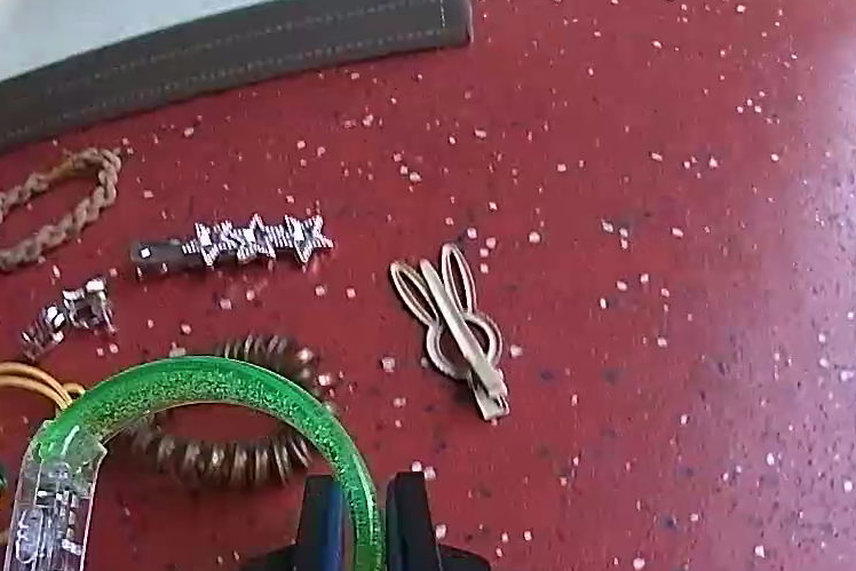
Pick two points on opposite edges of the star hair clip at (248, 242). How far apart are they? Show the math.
Physical size ≈ 6.3 cm
Endpoints: (130, 253), (326, 236)
Size in pixels = √((326 - 130)² + (253 - 236)²) = 197 px
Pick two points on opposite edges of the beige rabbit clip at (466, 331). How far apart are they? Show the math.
Physical size ≈ 2.0 cm
Endpoints: (423, 351), (491, 320)
Size in pixels = √((491 - 423)² + (351 - 320)²) = 75 px
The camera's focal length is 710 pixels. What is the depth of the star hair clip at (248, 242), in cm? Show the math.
Distance = focal length · physical size / size in pixels = 710 · 6.3 / 197 = 22.7 cm
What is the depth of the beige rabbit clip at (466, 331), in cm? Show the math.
Distance = focal length · physical size / size in pixels = 710 · 2.0 / 75 = 18.9 cm
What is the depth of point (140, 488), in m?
0.179
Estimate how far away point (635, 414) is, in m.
0.167
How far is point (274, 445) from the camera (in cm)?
16.9
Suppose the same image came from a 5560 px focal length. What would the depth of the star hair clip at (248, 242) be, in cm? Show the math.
Distance = focal length · physical size / size in pixels = 5560 · 6.3 / 197 = 177.8 cm
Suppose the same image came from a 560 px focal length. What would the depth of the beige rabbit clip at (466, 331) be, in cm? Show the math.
Distance = focal length · physical size / size in pixels = 560 · 2.0 / 75 = 14.9 cm
